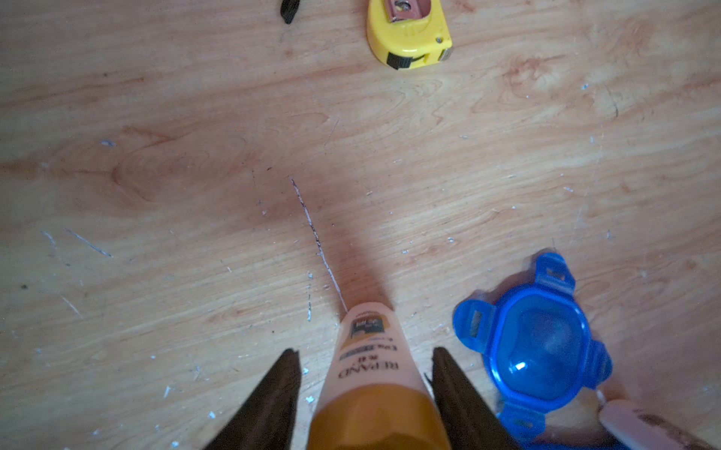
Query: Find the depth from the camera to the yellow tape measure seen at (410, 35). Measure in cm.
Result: Roughly 17.9 centimetres from the viewpoint.
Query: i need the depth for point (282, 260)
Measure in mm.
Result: 180 millimetres, roughly.
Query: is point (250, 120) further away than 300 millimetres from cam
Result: No
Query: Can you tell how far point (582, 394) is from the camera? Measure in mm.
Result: 196 millimetres, roughly.
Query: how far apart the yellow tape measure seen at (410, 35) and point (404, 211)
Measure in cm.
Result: The distance is about 11.7 centimetres.
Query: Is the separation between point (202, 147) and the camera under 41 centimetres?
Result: Yes
